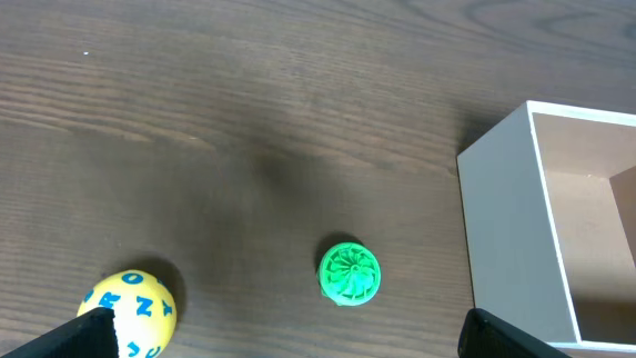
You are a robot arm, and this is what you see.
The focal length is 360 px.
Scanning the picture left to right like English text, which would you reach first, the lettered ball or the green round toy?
the lettered ball
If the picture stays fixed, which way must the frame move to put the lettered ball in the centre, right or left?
left
